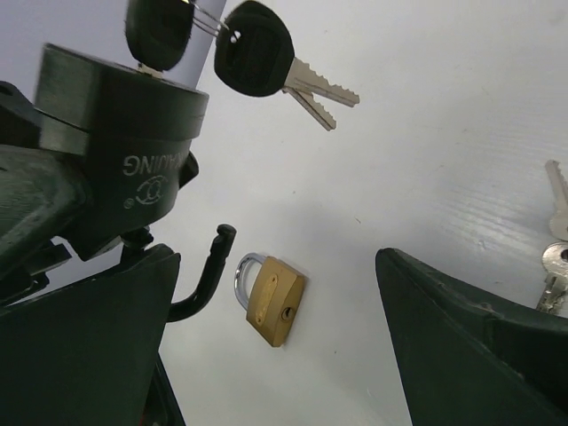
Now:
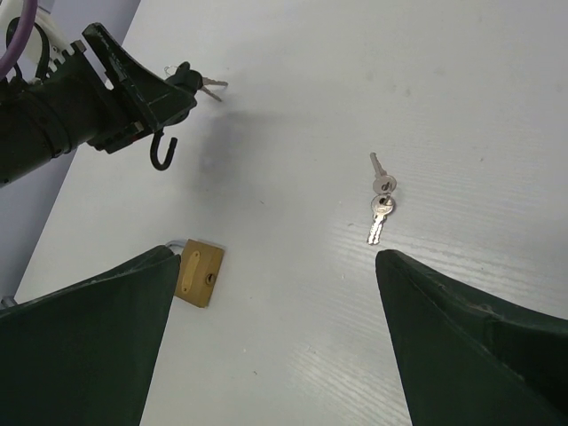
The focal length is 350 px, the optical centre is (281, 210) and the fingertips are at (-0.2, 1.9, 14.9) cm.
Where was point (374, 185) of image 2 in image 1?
[549, 222]
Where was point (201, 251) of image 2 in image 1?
[280, 276]
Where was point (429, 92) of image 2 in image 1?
out of view
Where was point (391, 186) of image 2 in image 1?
out of view
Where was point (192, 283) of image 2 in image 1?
[266, 314]
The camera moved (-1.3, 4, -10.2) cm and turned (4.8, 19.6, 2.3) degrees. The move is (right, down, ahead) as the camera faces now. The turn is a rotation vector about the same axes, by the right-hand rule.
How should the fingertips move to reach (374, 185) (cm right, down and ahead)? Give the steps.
In image 1: (549, 222)
Lens distortion: small
Without the rotation = (549, 222) rotated by (-4.8, -19.6, -2.3) degrees = (395, 240)
Disparity in y = 240 - 185 = 55 px
Pixels from centre = 240 - 210 = 30 px
Depth = (focal length · move down - pixels from centre · move ahead) / disparity = (350 · 4 - 30 · (-10.2)) / 55 = (1400 - (-306)) / 55 = 1706 / 55 = 31.0 cm
Right of the camera = (x - centre x) · depth / focal length = (374 - 281) · 31.0 / 350 = 8.2 cm
Down from the camera = (y - centre y) · depth / focal length = (185 - 210) · 31.0 / 350 = -2.2 cm
From the fingertips = (right, down, depth) - fingertips = (8.2, -2.2, 31.0) - (-0.2, 1.9, 14.9) = (8.4, -4.1, 16.1) cm
Would closing now pinch that exact spot? no
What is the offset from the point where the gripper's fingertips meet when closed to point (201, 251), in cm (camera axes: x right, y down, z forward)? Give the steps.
In image 1: (280, 276)
Lens distortion: small
Without the rotation = (280, 276) rotated by (-4.8, -19.6, -2.3) degrees = (157, 315)
Disparity in y = 315 - 251 = 64 px
Pixels from centre = 315 - 210 = 105 px
Depth = (focal length · move down - pixels from centre · move ahead) / disparity = (350 · 4 - 105 · (-10.2)) / 64 = (1400 - (-1071)) / 64 = 2471 / 64 = 38.6 cm
Right of the camera = (x - centre x) · depth / focal length = (201 - 281) · 38.6 / 350 = -8.8 cm
Down from the camera = (y - centre y) · depth / focal length = (251 - 210) · 38.6 / 350 = 4.5 cm
From the fingertips = (right, down, depth) - fingertips = (-8.8, 4.5, 38.6) - (-0.2, 1.9, 14.9) = (-8.6, 2.6, 23.7) cm
Would closing now pinch that exact spot? no
